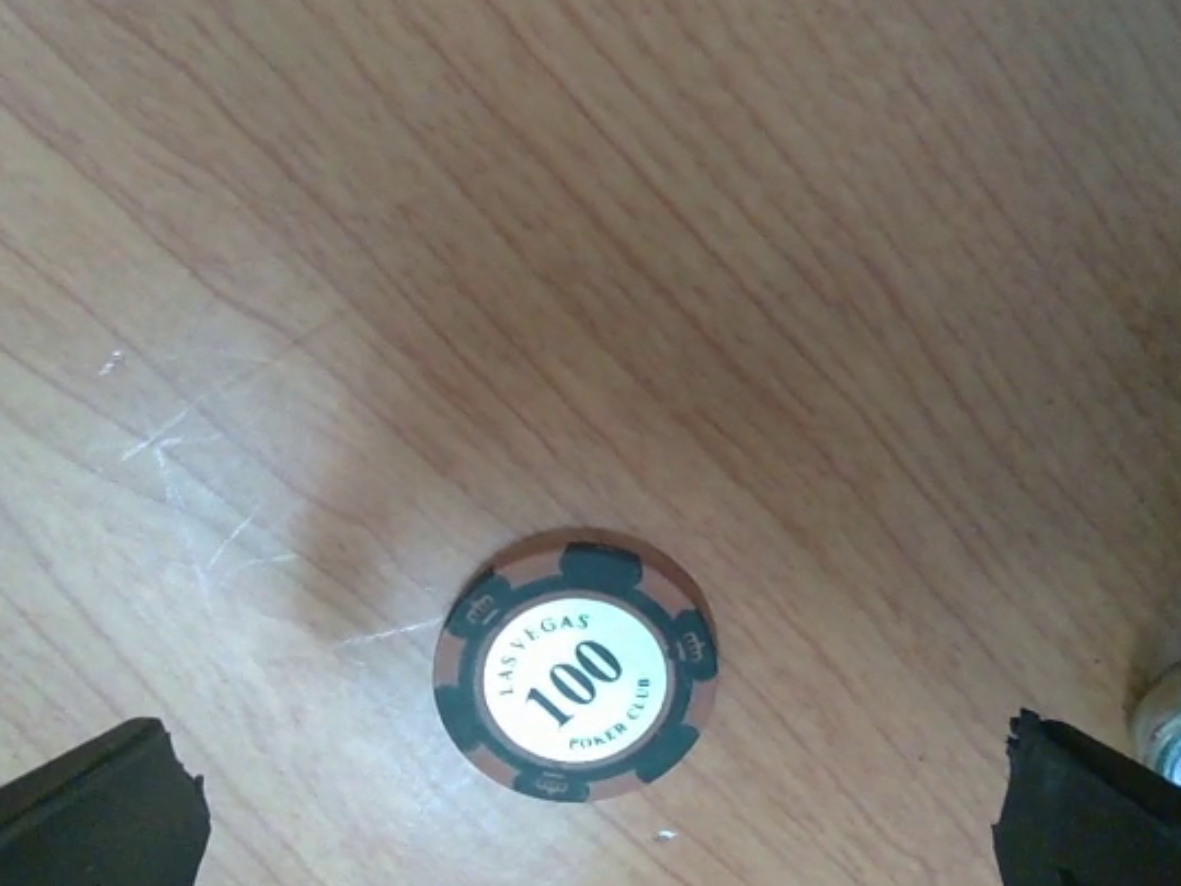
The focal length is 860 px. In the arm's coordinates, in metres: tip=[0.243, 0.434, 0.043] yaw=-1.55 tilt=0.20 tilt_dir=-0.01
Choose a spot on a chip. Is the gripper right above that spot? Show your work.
Chip: at (575, 669)
Spot straight below the gripper: (593, 657)
Error right in the picture ≈ -0.003 m
Error up in the picture ≈ -0.002 m
Picture right, in the arm's axes = (cos(yaw), sin(yaw)) = (cos(-1.55), sin(-1.55)) = (0.021, -1.000)
Picture up, in the arm's axes = (-sin(yaw), cos(yaw)) = (1.000, 0.021)
Move = error right × picture right + error up × picture up = -0.003 × (0.021, -1.000) + (-0.002) × (1.000, 0.021) = (-0.002, 0.003) m
Goal = tip + move = (0.243, 0.434) + (-0.002, 0.003) = (0.241, 0.437) m
Length of the move = √((-0.002)² + 0.003²) = 0.004 m
Lined up (within 0.02 m)? 0.004 < 0.02, so yes
